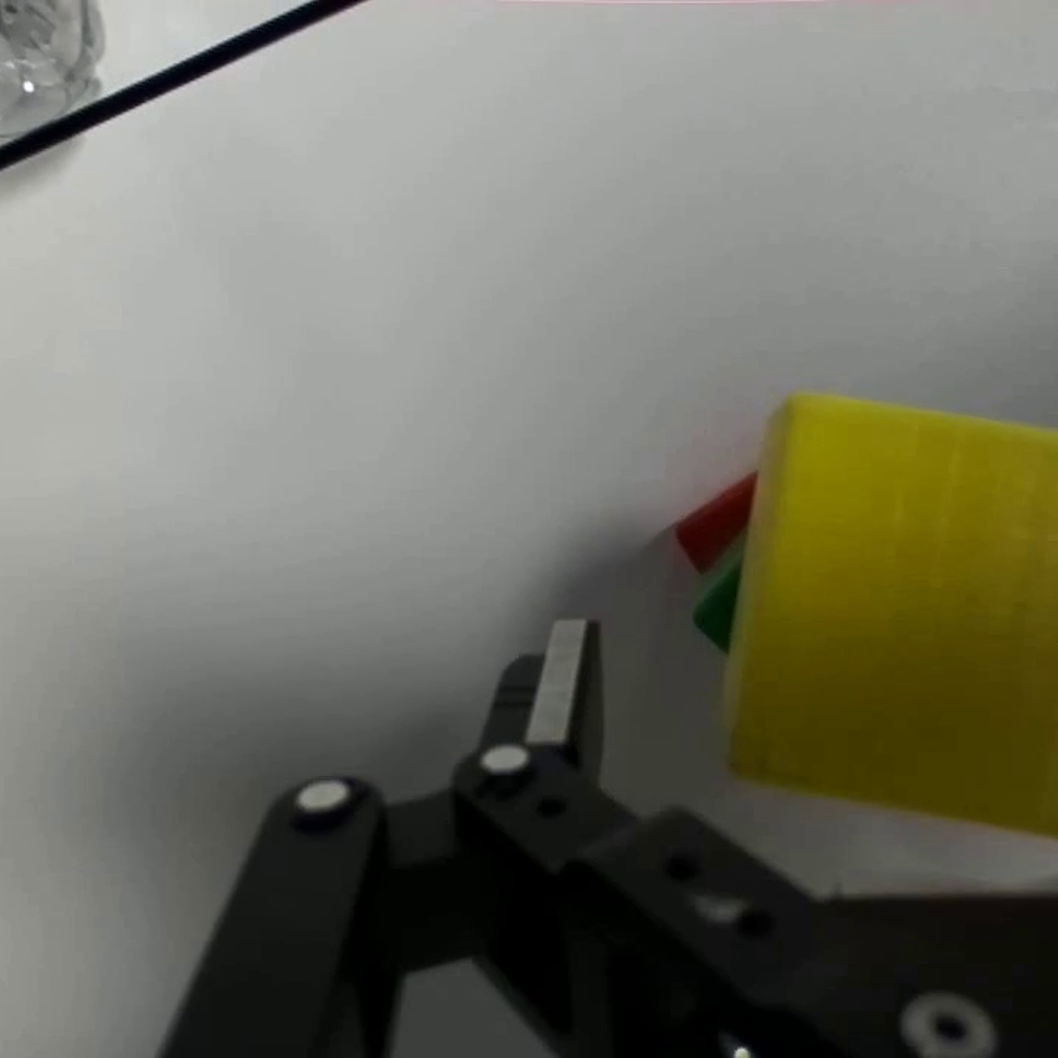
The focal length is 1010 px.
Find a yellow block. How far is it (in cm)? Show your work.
Location: (955, 617)
Edges: (911, 811), (982, 419)
Size in pixels = √((982 - 911)² + (811 - 419)²) = 398 px
Physical size ≈ 5.5 cm
Distance from the camera = focal length · physical size / size in pixels = 1010 · 5.5 / 398 = 14.0 cm
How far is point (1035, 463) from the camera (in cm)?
13.7
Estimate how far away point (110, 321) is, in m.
0.281
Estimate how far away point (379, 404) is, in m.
0.277
